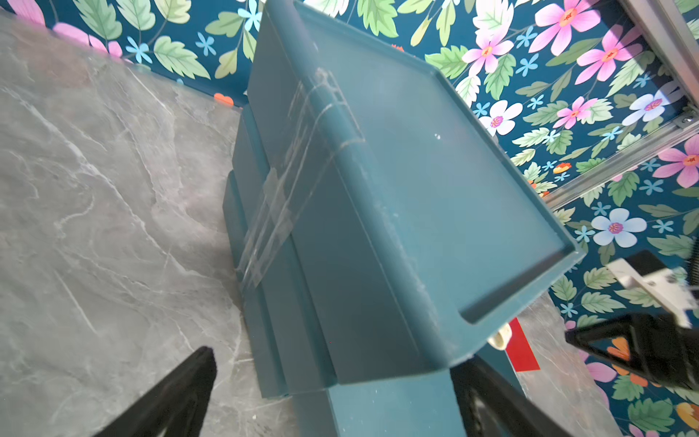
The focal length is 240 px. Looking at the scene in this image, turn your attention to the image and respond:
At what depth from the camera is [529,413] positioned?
0.202 ft

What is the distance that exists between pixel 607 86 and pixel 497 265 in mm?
597

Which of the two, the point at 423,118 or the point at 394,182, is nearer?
the point at 394,182

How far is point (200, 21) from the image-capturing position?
34.9cm

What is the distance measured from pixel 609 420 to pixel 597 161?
53.6 cm

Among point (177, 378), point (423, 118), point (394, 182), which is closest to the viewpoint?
point (177, 378)

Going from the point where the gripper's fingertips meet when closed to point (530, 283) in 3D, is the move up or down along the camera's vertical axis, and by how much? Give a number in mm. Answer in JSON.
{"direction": "up", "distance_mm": 20}

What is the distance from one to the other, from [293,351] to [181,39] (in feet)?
1.45

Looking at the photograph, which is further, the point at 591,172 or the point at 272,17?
the point at 591,172

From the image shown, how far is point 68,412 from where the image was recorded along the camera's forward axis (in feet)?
0.57

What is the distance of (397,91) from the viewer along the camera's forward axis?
184 millimetres

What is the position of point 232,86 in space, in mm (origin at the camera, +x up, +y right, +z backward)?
(216, -181, -418)

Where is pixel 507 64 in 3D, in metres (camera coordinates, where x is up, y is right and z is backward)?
(0.255, 0.295, -0.422)

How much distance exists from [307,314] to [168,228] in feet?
0.69

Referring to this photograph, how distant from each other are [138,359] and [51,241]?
0.13 metres

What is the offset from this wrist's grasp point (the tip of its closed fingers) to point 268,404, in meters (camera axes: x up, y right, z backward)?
(-0.114, -0.066, -0.137)

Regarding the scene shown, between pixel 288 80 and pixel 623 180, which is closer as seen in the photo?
pixel 288 80

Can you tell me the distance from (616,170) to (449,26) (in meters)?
0.57

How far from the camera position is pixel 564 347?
1.756ft

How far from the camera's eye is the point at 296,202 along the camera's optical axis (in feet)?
0.48

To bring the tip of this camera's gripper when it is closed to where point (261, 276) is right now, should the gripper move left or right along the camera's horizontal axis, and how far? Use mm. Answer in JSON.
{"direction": "left", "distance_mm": 66}

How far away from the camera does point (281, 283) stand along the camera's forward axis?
179mm

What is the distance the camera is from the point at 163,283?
0.792 feet

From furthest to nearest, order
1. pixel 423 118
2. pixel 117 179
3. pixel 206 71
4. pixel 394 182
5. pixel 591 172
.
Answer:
pixel 591 172 > pixel 206 71 > pixel 117 179 > pixel 423 118 > pixel 394 182

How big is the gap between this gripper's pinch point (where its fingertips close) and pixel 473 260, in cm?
8.0

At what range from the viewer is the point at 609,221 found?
1.955 feet

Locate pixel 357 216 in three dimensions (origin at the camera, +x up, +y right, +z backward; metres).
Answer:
(0.001, 0.008, -0.102)
